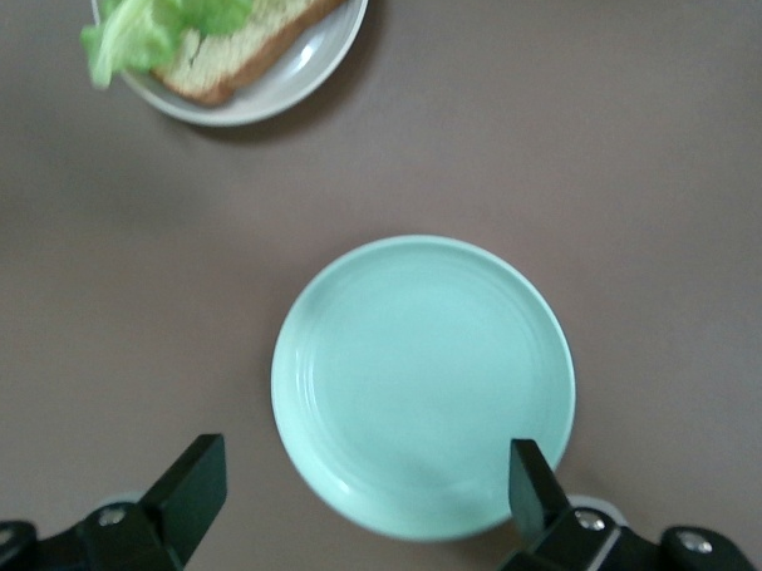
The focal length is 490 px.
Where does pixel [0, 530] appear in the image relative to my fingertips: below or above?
below

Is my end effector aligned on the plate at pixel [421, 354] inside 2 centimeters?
no

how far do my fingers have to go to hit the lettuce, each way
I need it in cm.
15.1 to the left / 21.4 up / 17.6 forward

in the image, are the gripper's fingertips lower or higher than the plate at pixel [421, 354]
lower

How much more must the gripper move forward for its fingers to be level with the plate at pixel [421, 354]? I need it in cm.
17.2

